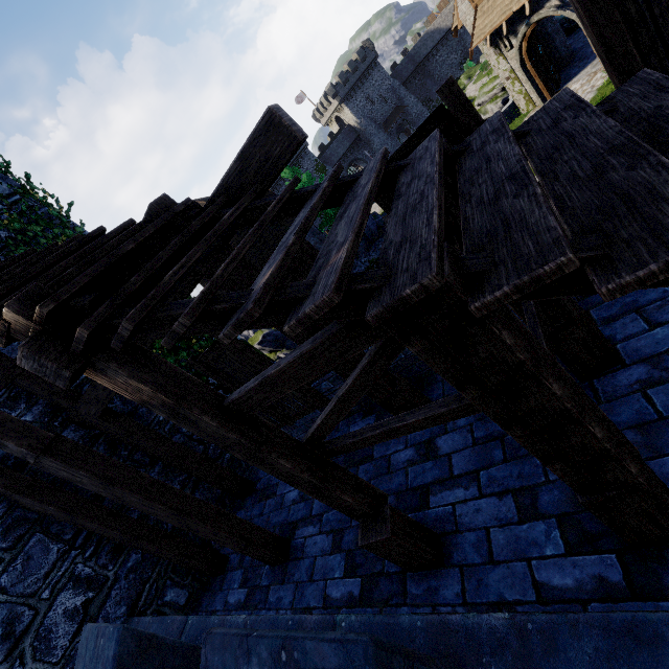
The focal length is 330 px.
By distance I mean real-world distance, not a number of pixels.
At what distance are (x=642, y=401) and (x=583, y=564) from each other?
1.37 metres

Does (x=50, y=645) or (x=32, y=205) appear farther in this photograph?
(x=32, y=205)

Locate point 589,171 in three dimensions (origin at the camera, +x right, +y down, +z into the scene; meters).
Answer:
(1.08, -0.69, 1.42)

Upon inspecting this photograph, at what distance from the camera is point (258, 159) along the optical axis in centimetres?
304

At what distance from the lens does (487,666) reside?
1.66 meters

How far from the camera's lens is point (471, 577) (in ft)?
9.61

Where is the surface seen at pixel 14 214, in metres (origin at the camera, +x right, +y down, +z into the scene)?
(-6.49, -2.43, 6.78)

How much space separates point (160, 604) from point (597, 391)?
24.1 ft

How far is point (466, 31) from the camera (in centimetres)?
5516

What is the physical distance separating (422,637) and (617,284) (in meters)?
2.18

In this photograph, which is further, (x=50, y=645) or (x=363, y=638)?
(x=50, y=645)

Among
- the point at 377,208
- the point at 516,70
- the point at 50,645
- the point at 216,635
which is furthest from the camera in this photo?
the point at 377,208

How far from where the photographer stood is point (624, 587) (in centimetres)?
221

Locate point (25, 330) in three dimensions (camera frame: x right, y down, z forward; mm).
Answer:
(-1950, -23, 2111)

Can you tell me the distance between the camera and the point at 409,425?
92.7 inches

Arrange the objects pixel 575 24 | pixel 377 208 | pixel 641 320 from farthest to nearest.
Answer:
pixel 377 208 → pixel 575 24 → pixel 641 320

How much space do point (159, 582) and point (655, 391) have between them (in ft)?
25.0

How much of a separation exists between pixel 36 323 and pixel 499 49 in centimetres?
2418

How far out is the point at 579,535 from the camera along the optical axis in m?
2.56

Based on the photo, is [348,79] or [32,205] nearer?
[32,205]

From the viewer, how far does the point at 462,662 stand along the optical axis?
1.75 meters

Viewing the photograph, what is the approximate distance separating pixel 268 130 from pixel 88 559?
692cm

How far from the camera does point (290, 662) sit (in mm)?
1381
